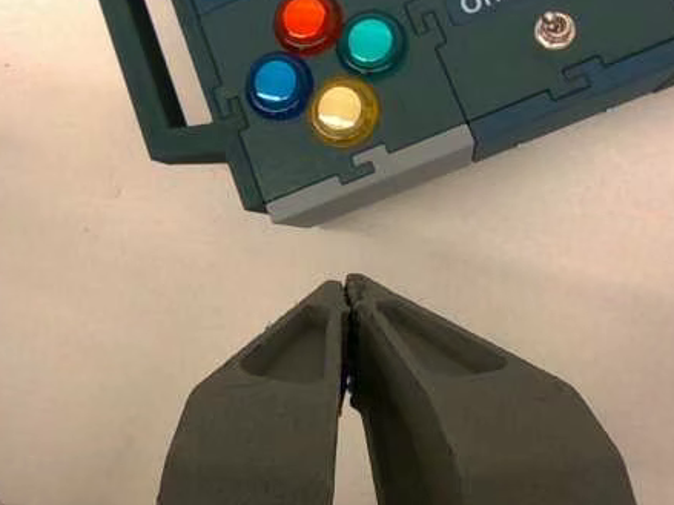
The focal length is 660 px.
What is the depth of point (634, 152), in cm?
35.1
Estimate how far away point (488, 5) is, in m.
0.291
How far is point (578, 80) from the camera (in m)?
0.279
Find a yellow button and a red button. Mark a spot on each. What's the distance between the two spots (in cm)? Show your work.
Yellow button: pixel (346, 105), depth: about 29.3 cm
Red button: pixel (309, 17), depth: about 30.1 cm
Difference in the image plane: about 4.4 cm
Depth difference = 30.1 - 29.3 = 0.8 cm
Distance = sqrt(difference in the image plane^2 + depth difference^2) = sqrt(4.4^2 + 0.8^2) = 4.5 cm
